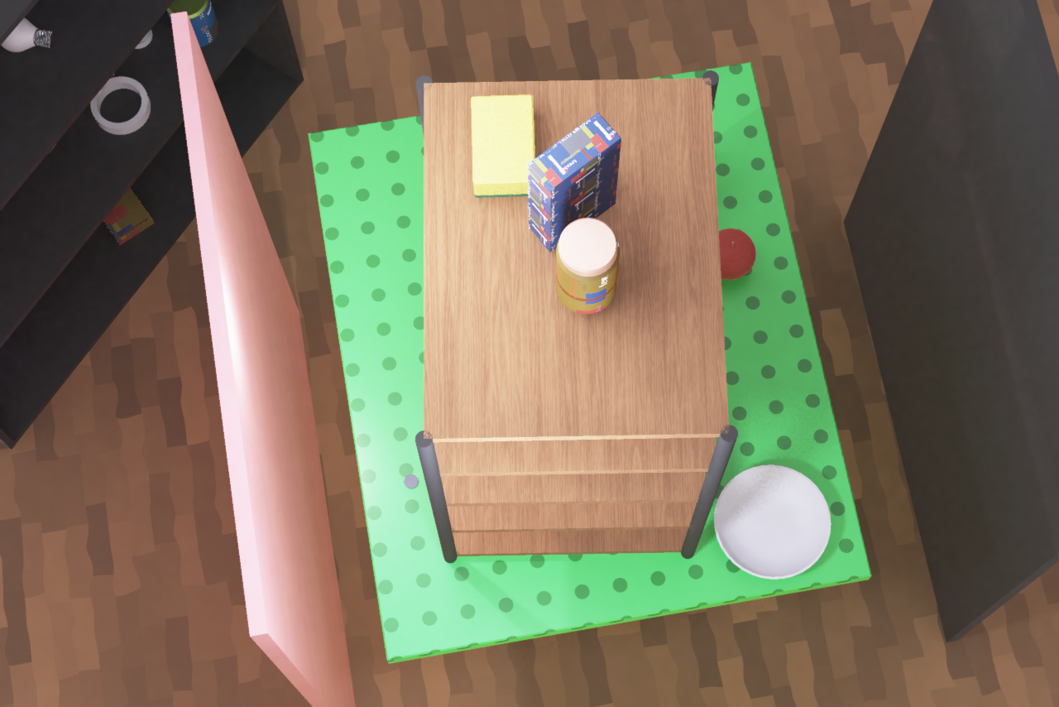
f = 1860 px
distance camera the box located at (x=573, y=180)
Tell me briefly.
Approximately 1.86 metres.
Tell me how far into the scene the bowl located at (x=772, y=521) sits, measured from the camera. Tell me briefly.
2.51 metres from the camera.
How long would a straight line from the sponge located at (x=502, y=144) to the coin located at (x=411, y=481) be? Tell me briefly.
Roughly 0.68 metres.
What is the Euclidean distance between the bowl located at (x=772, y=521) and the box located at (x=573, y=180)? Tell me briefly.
Close to 0.81 metres.
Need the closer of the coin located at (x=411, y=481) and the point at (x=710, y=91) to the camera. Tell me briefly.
The point at (x=710, y=91), I think.
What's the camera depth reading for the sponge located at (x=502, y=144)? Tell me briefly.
Its depth is about 2.00 metres.
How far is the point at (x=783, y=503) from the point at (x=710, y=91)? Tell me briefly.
Somewhere around 0.68 metres.
